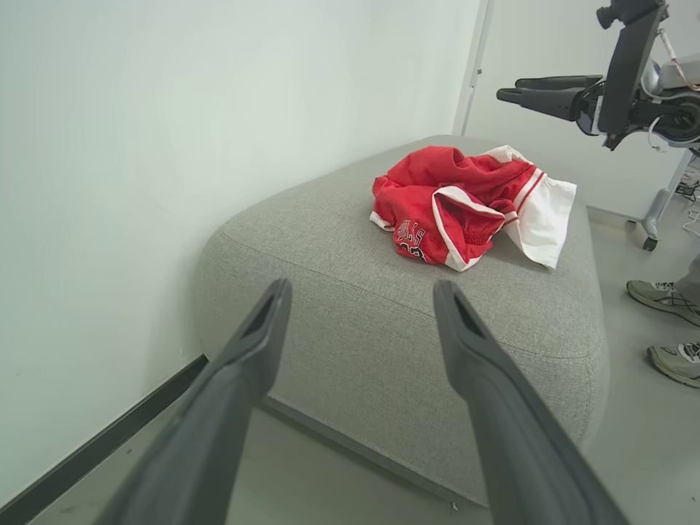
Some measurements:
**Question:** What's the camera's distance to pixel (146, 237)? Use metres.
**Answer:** Its depth is about 0.490 m.

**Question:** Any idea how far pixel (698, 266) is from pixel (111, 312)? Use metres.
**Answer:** ~1.463 m

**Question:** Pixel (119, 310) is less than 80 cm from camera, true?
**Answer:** yep

